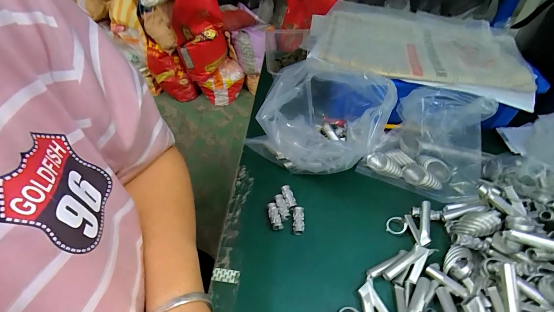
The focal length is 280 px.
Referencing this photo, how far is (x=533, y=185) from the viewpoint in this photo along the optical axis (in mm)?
306

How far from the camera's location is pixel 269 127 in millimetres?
353

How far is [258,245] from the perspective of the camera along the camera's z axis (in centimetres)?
31.8

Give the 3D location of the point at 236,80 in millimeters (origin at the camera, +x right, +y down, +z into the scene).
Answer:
(-269, -506, 1879)

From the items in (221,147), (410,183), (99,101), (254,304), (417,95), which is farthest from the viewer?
(221,147)

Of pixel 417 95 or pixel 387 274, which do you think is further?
pixel 417 95

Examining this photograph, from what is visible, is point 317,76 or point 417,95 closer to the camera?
point 417,95

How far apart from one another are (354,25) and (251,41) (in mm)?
1535

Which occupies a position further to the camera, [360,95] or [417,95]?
[360,95]

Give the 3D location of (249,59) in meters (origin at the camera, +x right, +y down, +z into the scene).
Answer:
(-0.193, -0.682, 1.974)

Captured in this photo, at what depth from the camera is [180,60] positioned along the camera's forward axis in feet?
6.26

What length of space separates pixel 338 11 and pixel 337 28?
82mm

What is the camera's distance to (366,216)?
0.34 metres

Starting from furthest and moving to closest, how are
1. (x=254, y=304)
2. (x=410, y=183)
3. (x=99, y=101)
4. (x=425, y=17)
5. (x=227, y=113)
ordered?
(x=227, y=113) > (x=425, y=17) > (x=410, y=183) > (x=254, y=304) > (x=99, y=101)

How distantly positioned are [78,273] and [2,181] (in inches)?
2.44

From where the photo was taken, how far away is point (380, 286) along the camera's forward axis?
0.929 feet

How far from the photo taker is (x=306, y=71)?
1.213 ft

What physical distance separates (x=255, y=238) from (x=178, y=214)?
103mm

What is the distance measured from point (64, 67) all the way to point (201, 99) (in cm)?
181.8

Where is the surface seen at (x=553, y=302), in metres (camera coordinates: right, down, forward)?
(0.222, 0.117, 0.225)

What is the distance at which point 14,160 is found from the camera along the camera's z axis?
0.444 ft

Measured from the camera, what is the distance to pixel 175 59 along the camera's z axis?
192.0cm

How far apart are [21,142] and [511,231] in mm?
376
